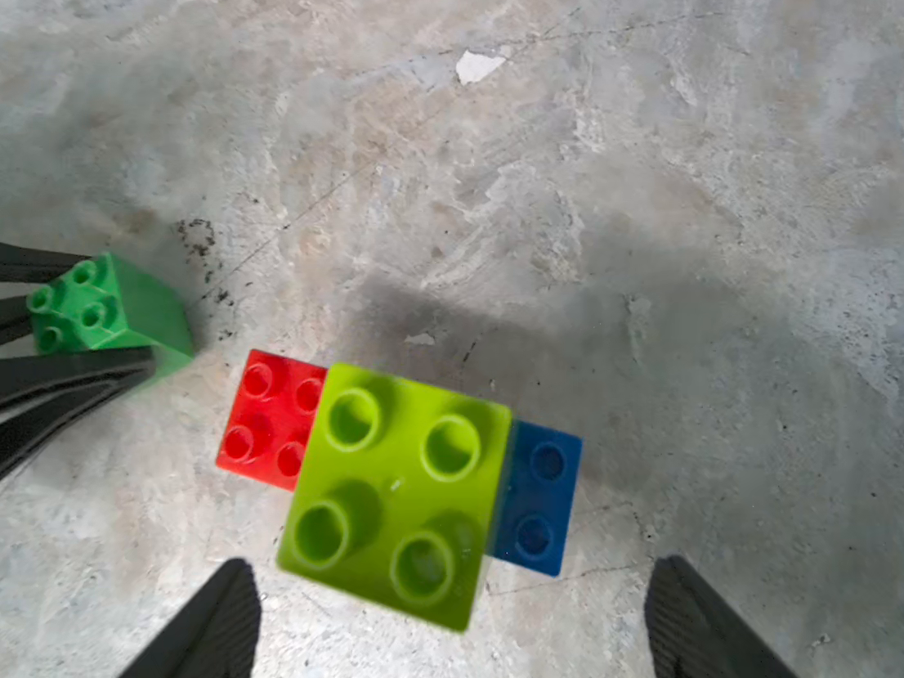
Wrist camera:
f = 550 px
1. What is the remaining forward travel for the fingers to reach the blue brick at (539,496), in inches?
roughly 1.5in
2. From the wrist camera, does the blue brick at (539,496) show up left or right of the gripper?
right
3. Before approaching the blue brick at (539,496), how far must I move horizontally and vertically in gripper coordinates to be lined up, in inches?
right by 1.0in; down by 0.8in
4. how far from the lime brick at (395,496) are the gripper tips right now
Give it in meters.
roughly 0.022m
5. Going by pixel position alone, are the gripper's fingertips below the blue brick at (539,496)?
yes
